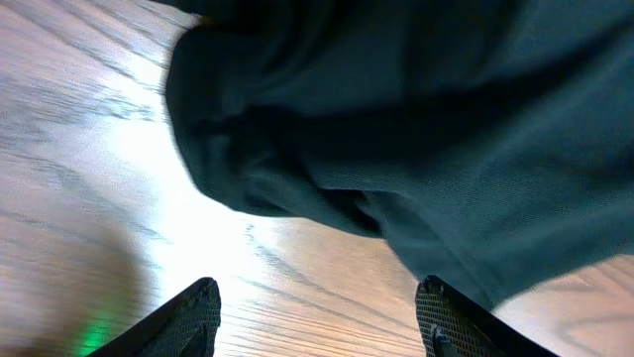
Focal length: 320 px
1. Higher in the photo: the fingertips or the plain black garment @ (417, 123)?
the plain black garment @ (417, 123)
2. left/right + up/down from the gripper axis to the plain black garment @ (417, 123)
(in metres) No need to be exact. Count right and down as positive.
0.05, -0.03
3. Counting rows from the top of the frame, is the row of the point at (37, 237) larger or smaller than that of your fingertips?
smaller
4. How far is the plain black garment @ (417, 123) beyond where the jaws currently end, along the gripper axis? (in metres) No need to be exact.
0.07
